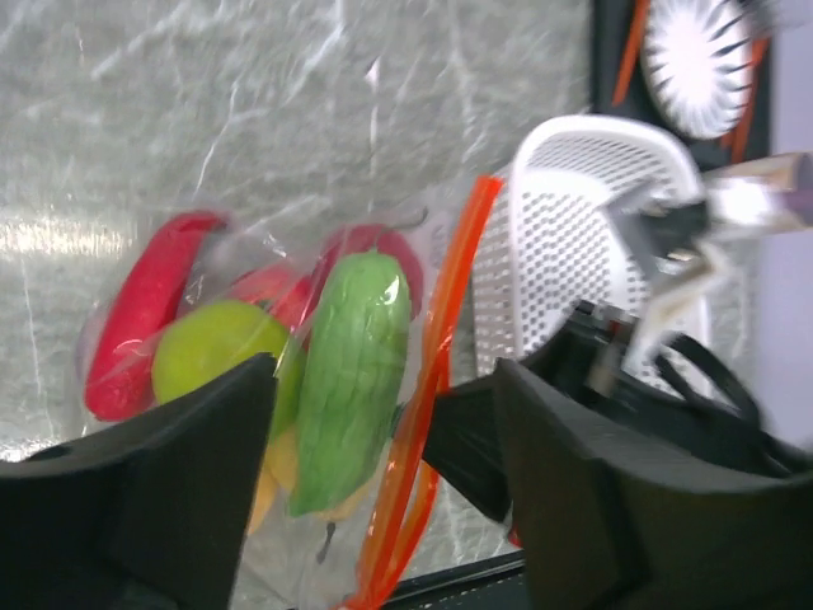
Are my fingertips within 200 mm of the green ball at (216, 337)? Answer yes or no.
Yes.
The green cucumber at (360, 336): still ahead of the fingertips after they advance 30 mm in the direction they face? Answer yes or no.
Yes.
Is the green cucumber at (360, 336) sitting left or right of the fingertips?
left
